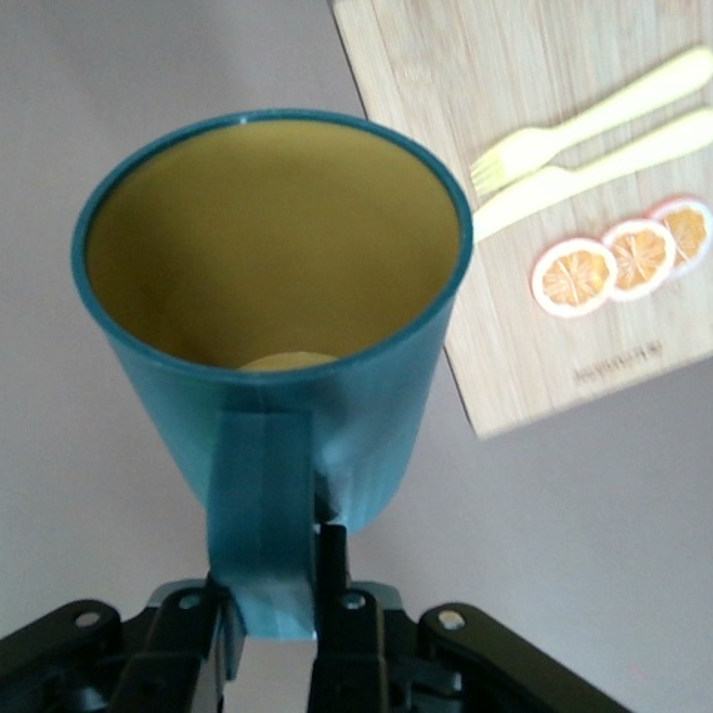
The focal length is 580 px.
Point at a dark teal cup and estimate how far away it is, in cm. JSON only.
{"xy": [272, 259], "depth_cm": 16.3}
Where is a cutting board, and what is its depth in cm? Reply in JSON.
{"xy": [453, 73], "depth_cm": 34.5}
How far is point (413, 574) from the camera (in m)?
0.557
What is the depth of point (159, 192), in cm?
13.5
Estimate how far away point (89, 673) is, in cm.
10.5
